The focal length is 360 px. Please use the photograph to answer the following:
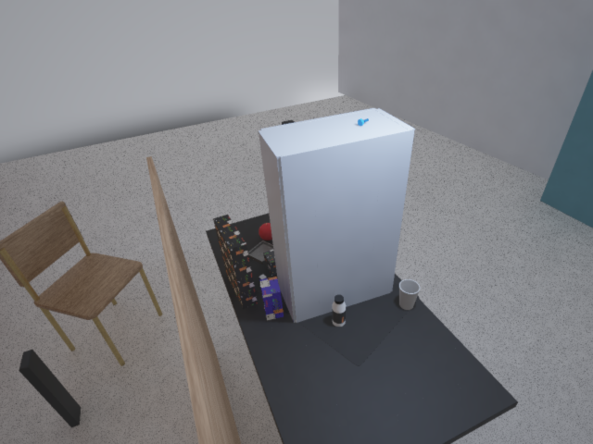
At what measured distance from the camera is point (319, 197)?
36.97 inches

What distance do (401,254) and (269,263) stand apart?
1658 millimetres

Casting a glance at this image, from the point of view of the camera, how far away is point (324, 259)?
1073 millimetres

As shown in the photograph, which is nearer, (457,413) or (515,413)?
(457,413)

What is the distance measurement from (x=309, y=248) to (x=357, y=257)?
18.2cm

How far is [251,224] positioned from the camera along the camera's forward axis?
5.485 feet

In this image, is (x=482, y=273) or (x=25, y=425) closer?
(x=25, y=425)

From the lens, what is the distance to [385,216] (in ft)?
3.475

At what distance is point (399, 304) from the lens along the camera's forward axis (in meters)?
1.225

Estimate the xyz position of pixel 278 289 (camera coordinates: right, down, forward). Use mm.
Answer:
(-59, 218, 1155)

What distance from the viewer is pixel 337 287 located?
1.163 metres

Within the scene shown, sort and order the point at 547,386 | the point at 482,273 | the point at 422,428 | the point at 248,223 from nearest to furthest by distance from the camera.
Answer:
the point at 422,428, the point at 248,223, the point at 547,386, the point at 482,273

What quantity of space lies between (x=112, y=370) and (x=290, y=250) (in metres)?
1.704

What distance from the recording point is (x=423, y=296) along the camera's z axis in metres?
2.388

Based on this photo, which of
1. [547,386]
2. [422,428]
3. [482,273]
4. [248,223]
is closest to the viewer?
[422,428]

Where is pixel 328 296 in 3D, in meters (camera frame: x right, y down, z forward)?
(0.106, 0.246, 1.174)

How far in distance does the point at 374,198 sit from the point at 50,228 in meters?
1.858

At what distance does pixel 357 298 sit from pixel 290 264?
12.88 inches

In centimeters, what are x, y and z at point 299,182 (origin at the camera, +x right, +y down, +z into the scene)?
(0.8, -9.9, 89.4)

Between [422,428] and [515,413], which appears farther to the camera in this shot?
[515,413]

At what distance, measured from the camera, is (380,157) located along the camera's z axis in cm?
93.3

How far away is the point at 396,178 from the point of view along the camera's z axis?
39.02 inches

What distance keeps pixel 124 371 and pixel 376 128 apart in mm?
2002
